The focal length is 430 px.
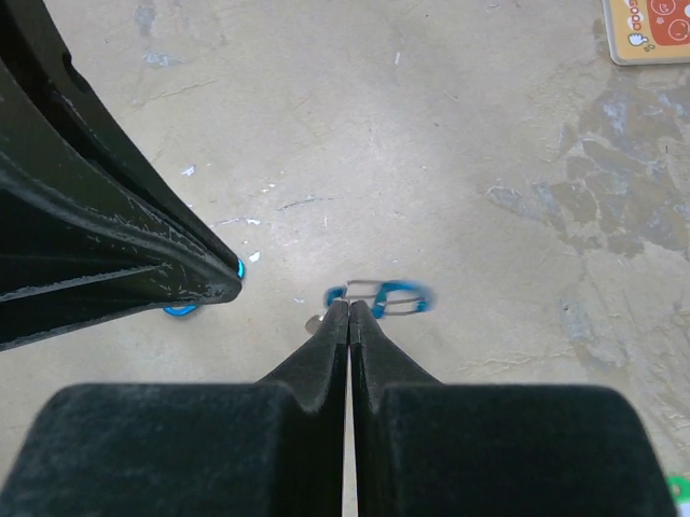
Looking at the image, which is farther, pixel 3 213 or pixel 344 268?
pixel 344 268

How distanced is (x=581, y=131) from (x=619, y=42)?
61 mm

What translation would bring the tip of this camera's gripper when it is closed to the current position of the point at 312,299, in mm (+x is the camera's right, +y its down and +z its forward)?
(-22, 5, 92)

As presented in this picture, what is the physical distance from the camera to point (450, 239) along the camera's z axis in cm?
24.5

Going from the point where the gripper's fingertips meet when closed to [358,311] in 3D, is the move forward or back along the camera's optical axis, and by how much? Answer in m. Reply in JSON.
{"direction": "back", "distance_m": 0.020}

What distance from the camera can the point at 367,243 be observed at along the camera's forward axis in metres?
0.25

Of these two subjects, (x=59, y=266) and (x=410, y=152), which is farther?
(x=410, y=152)

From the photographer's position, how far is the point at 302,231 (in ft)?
0.82

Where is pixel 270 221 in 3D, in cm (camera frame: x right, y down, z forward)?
(-4.9, -2.6, 25.3)

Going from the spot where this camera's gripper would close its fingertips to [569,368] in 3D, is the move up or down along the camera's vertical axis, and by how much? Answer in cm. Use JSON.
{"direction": "down", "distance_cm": 4.1}

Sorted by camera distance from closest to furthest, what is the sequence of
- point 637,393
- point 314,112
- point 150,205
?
1. point 150,205
2. point 637,393
3. point 314,112

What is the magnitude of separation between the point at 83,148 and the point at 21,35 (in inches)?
0.91

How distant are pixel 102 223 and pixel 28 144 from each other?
0.02 m

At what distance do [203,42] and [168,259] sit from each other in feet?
0.75

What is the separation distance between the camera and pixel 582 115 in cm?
25.7

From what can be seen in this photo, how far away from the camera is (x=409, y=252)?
0.24 metres

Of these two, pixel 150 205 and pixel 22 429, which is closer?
pixel 150 205

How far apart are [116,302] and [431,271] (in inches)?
6.44

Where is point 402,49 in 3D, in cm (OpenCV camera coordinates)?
(3.3, -14.0, 27.4)

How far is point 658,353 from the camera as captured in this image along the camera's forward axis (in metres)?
0.23

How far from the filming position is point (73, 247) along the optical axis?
10.2cm

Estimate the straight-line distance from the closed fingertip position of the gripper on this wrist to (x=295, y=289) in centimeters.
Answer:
9.9

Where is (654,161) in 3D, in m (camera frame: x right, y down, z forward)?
(0.180, -0.061, 0.249)

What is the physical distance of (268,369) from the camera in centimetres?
23.5

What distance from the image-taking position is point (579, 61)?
0.27 meters

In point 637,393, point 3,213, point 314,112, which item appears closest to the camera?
point 3,213

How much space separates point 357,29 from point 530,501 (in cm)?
30.4
